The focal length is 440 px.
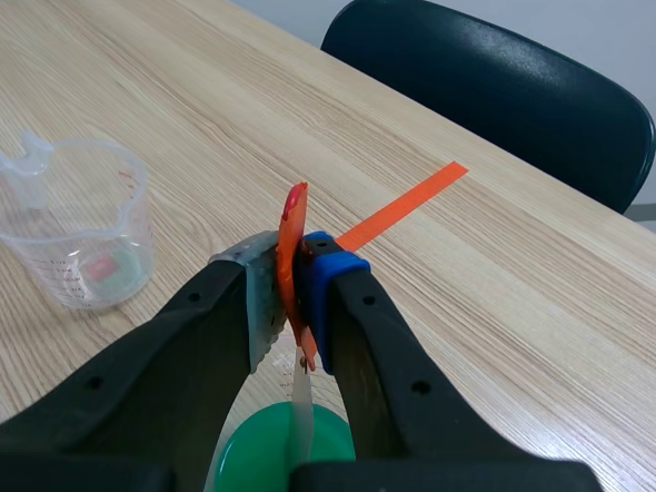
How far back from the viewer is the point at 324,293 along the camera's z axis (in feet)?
0.333

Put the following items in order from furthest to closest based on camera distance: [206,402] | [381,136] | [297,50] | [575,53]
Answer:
[575,53]
[297,50]
[381,136]
[206,402]

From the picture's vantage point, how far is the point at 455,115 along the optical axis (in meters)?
0.531

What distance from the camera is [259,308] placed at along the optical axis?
0.110 meters

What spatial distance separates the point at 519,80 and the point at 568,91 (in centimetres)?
5.4

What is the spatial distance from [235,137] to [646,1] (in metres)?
0.979

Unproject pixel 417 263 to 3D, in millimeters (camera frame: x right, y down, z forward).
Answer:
(73, 14, 354)

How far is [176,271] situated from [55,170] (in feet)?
0.347

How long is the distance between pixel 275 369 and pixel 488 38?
1.491 ft

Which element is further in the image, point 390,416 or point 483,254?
point 483,254

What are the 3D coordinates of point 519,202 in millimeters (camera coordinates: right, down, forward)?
(185, -42, 414)

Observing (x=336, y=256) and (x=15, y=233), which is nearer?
(x=336, y=256)

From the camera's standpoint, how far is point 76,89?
48.5 centimetres

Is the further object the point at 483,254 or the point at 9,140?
the point at 9,140

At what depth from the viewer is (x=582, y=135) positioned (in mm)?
448

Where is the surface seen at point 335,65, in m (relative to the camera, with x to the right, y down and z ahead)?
(0.010, -0.238, 0.567)

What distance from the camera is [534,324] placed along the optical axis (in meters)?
0.323

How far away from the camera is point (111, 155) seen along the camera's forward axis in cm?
29.4

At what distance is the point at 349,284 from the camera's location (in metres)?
0.094

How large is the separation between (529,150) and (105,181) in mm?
430

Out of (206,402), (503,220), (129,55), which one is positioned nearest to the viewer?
(206,402)

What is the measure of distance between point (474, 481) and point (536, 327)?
1.033ft

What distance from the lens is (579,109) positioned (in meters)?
0.449
